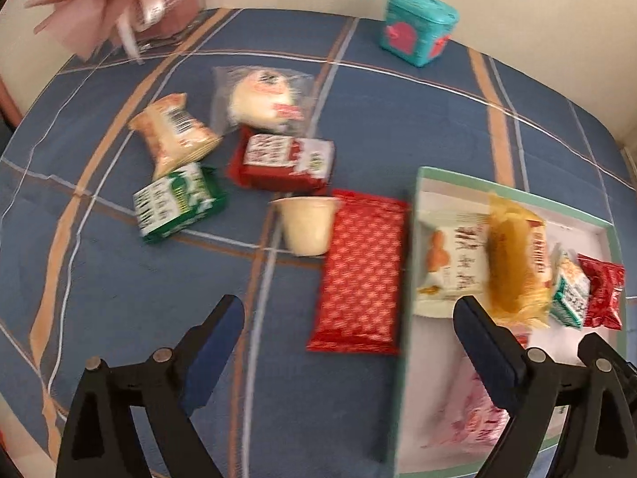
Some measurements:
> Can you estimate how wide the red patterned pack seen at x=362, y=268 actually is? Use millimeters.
55
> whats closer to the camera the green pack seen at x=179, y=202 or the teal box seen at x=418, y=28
green pack
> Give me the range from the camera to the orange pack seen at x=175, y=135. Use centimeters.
17.9
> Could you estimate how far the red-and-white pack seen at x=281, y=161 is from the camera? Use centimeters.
19.5
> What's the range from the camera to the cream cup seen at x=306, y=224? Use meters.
0.174
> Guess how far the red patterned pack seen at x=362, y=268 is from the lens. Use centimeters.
18.5
